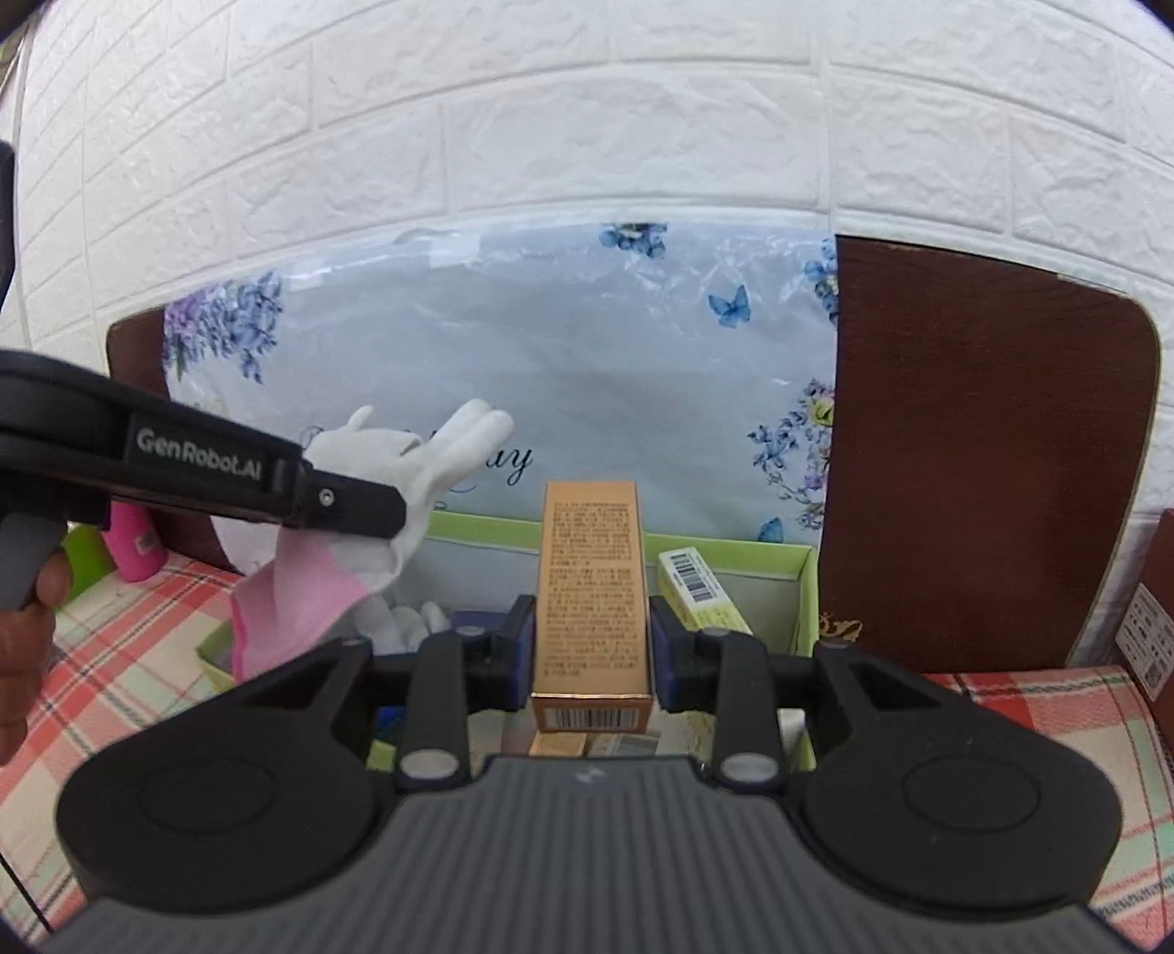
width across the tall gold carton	3 centimetres
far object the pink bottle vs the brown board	the pink bottle
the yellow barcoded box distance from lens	24 centimetres
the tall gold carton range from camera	14 centimetres
